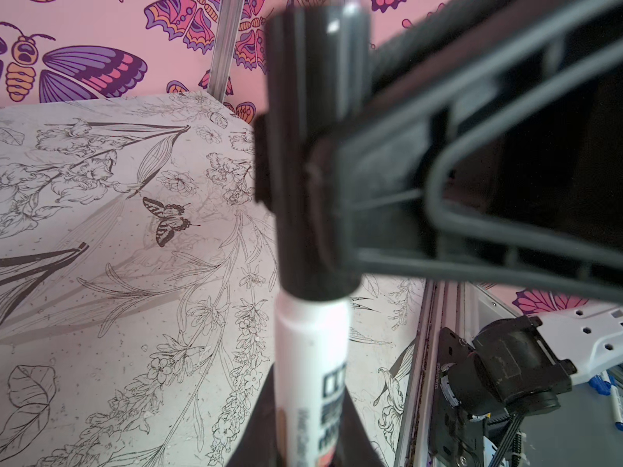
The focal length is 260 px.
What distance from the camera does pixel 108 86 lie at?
19.48 inches

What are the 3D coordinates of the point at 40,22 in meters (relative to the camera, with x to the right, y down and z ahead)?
(-0.401, -0.292, 0.368)

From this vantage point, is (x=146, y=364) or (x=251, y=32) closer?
(x=146, y=364)

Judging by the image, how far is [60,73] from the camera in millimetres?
421

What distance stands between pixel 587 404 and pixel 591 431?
0.055 m

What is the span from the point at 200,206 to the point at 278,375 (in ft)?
1.353

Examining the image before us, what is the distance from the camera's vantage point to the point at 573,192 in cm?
5.6

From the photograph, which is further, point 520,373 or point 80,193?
point 80,193

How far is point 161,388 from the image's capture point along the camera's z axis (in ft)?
0.831

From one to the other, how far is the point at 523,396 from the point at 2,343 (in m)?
0.513

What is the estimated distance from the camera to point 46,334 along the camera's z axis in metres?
0.239

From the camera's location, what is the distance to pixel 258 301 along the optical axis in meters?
0.359

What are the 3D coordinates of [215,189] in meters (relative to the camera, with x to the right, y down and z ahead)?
(-0.172, -0.074, 0.464)

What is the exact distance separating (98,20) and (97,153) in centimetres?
22.4

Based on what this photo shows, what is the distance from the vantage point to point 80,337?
0.818 feet

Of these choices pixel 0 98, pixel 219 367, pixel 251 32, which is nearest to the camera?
pixel 219 367

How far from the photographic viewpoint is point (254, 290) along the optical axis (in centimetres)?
36.7
